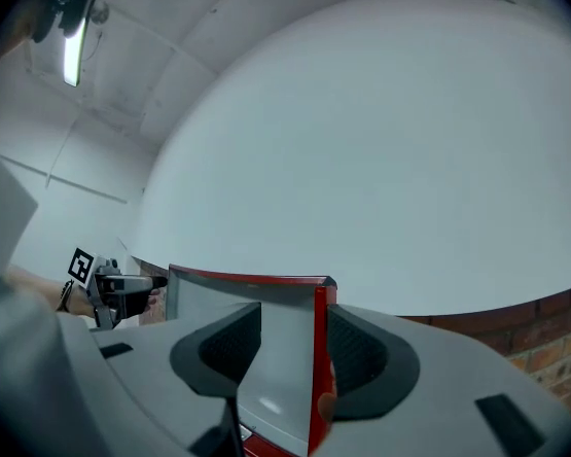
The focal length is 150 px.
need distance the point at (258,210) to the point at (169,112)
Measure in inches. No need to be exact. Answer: Roughly 92in
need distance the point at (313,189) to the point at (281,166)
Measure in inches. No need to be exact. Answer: Roughly 4in
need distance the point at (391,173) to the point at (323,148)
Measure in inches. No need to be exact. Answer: Roughly 4in
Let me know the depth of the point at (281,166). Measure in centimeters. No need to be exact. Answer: Roughly 27cm
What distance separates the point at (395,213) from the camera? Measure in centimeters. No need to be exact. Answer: Roughly 15cm
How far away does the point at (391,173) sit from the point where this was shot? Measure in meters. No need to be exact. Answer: Roughly 0.16m
